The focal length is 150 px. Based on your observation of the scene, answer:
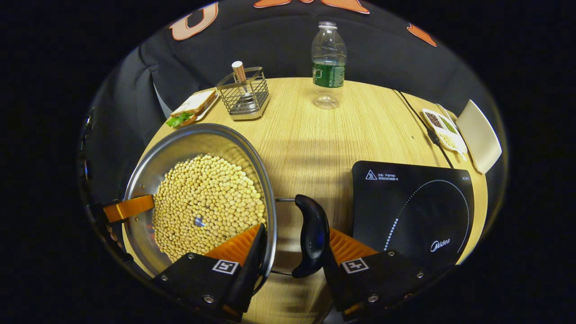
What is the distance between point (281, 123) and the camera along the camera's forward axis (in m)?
0.259

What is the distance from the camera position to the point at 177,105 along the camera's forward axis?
48.0cm

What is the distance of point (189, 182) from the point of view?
0.573 ft

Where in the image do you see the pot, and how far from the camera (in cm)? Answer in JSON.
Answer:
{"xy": [198, 135], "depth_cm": 15.7}

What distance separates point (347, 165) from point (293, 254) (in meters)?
0.151

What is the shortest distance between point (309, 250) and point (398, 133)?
0.914ft

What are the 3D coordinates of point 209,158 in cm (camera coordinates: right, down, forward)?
(-11.6, -1.1, 18.7)

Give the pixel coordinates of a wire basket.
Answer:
(243, 94)

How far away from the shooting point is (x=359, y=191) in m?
0.129

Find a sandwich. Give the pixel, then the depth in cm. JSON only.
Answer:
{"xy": [191, 108], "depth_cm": 27.4}

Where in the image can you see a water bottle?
[328,67]

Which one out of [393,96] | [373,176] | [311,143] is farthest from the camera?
[393,96]

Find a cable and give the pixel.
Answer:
(416, 114)

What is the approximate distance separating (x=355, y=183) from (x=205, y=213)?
0.187 metres

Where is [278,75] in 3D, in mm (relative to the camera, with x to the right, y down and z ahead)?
(-35, -342, 396)

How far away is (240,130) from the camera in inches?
10.26

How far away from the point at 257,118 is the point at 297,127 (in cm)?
9.1

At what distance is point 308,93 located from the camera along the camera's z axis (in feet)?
1.045

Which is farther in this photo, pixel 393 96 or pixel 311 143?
pixel 393 96

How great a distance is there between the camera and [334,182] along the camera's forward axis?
0.184 m

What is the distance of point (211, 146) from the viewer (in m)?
0.171

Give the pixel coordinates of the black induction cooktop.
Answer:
(414, 211)

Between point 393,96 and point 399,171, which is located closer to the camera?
point 399,171
